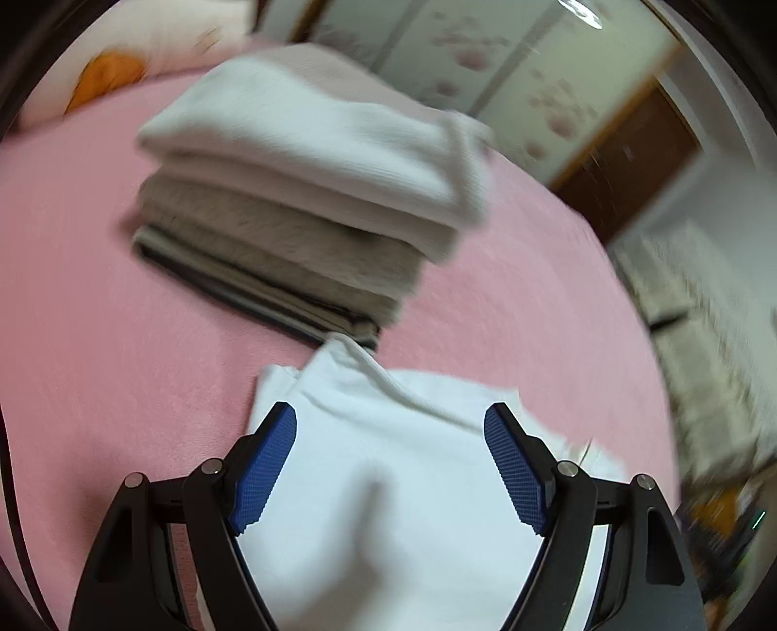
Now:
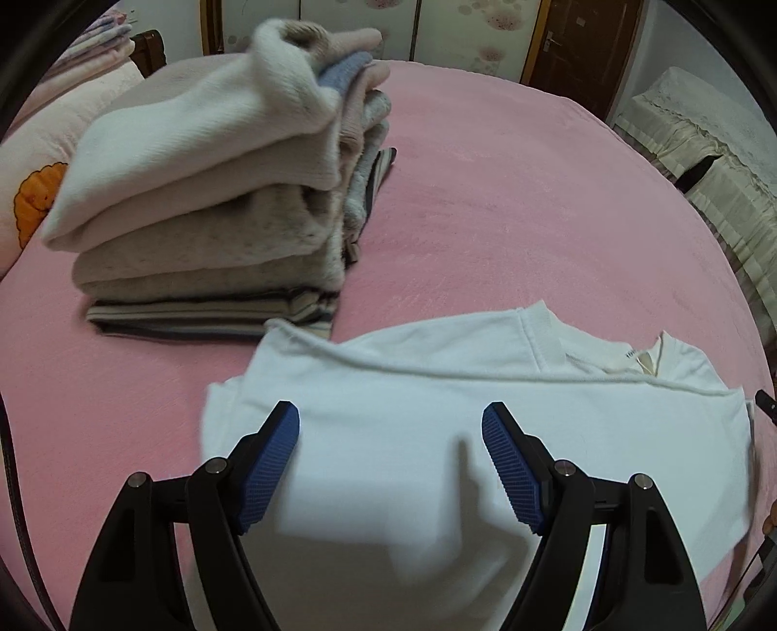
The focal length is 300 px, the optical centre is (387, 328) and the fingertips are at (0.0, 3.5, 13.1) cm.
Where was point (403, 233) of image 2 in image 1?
[435, 300]
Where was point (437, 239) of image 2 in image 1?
[458, 315]
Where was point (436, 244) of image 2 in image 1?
[456, 318]
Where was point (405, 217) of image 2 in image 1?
[439, 287]
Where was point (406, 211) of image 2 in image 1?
[440, 282]
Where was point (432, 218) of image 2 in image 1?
[458, 296]
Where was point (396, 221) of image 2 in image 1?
[431, 288]
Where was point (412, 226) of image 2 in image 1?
[442, 297]
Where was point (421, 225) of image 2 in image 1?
[448, 299]
